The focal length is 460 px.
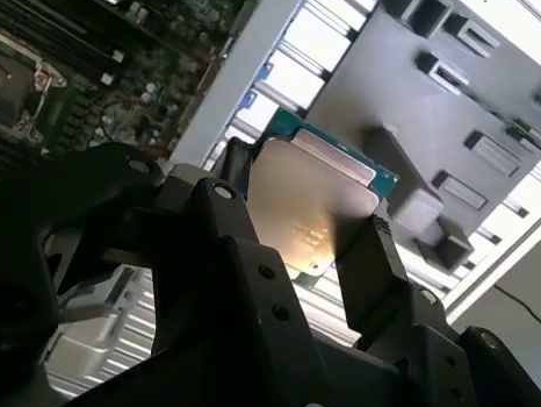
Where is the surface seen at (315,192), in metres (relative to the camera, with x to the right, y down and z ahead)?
(0.014, -0.003, 0.142)

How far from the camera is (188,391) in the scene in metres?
0.07

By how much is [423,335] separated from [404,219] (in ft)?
0.71

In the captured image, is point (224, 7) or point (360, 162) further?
point (224, 7)

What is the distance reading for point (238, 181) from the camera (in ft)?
0.41

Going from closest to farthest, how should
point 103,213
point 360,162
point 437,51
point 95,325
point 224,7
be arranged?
point 103,213 < point 360,162 < point 95,325 < point 224,7 < point 437,51

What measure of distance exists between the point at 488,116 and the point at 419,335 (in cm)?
37.5

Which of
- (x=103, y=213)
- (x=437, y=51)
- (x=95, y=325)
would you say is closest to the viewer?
(x=103, y=213)

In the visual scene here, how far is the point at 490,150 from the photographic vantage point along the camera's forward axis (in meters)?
0.42

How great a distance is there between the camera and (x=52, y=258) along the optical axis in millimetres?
84

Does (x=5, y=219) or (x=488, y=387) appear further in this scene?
(x=488, y=387)

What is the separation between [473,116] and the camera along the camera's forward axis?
413 millimetres

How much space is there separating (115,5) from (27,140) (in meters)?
0.17

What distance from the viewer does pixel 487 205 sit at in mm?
454

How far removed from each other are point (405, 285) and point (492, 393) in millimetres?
34

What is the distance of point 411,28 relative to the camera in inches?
14.43

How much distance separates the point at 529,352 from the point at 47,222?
2.03 m

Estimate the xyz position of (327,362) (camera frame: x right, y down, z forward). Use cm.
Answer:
(1.0, 2.8, 8.1)

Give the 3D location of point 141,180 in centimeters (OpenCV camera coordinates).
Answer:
(-2.8, -0.5, 10.2)

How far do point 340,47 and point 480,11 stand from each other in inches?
4.75

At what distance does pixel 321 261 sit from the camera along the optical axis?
155mm

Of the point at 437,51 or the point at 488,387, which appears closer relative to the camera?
the point at 488,387

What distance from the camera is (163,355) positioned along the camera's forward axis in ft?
0.24
